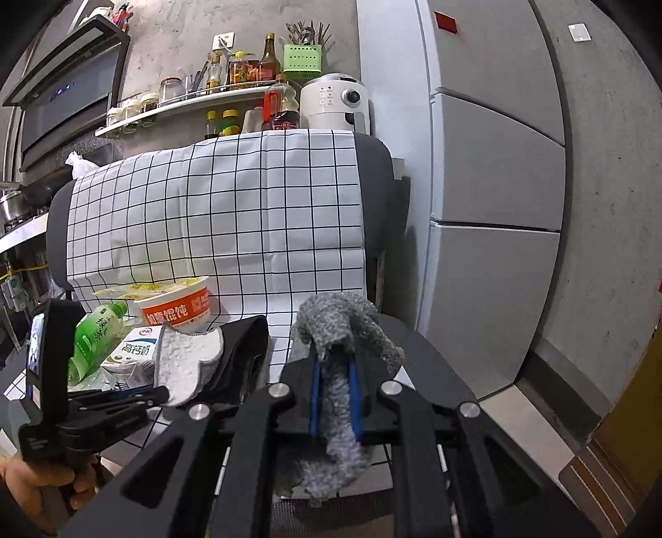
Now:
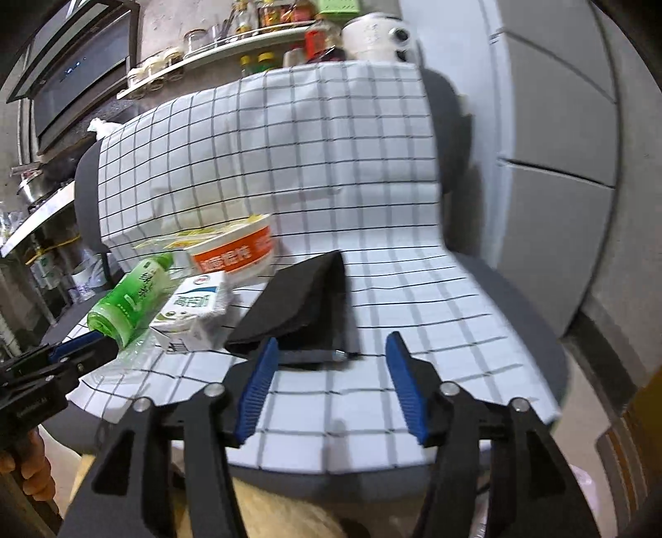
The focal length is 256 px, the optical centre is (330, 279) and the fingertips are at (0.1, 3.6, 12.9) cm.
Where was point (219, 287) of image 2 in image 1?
[158, 339]
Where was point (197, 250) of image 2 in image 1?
[144, 305]
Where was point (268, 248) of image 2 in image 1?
[203, 308]
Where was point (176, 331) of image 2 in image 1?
[121, 373]
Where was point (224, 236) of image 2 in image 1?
[165, 295]
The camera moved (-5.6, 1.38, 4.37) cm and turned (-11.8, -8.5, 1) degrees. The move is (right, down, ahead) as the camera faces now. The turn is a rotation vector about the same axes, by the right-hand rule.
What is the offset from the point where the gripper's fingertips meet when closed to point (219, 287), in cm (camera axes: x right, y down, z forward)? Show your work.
In image 1: (158, 339)
Lens distortion: too large to triangulate
Depth ≈ 27.5 cm
Right of the camera ≈ -12.8 cm
Down from the camera ≈ 0.9 cm
Offset = (right, down, depth) - fingertips = (-12.8, 0.9, 27.5) - (0.1, 3.6, 12.9) = (-12.9, -2.7, 14.6) cm
Between the fingers? no
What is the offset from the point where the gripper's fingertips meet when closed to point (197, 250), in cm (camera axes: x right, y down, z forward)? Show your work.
In image 1: (144, 305)
Lens distortion: too large to triangulate
Depth ≈ 31.1 cm
Right of the camera ≈ -18.0 cm
Down from the camera ≈ -3.8 cm
Offset = (right, down, depth) - fingertips = (-18.0, -3.8, 31.1) - (0.1, 3.6, 12.9) = (-18.1, -7.4, 18.2) cm
Between the fingers? no
